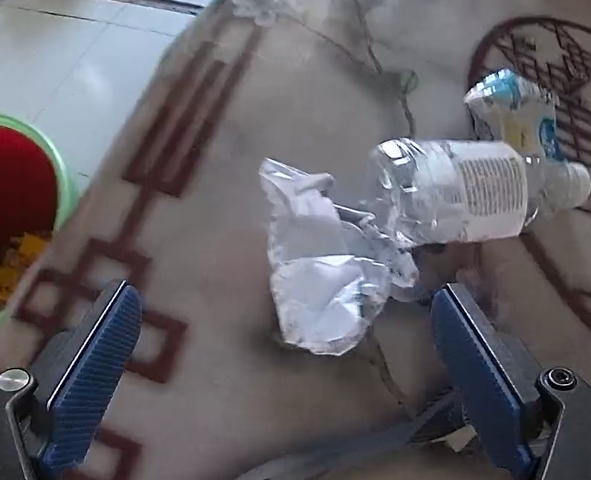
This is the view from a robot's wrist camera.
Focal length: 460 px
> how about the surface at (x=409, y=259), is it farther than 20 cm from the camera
yes
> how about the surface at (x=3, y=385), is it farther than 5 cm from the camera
yes
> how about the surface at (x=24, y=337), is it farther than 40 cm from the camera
no
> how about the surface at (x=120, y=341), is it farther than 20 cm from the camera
no
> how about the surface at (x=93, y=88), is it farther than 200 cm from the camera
no
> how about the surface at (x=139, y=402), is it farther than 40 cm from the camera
no
